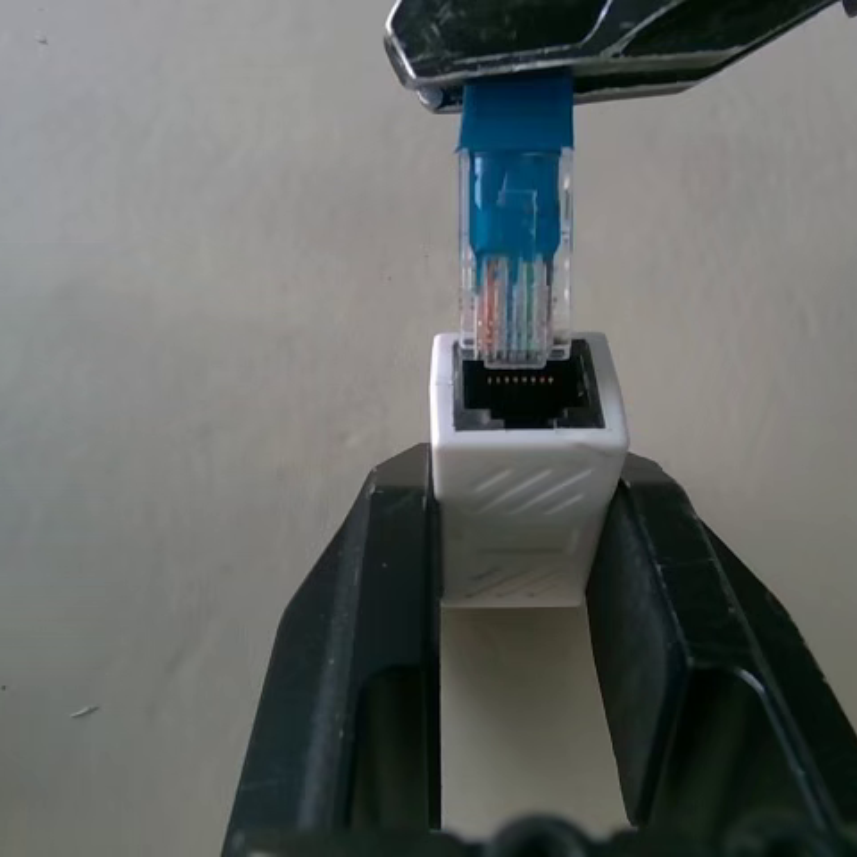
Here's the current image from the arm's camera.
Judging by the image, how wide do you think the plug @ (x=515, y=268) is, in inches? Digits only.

0.5

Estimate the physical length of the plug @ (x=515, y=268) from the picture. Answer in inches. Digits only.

1.2

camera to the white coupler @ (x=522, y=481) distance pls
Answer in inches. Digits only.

3.1

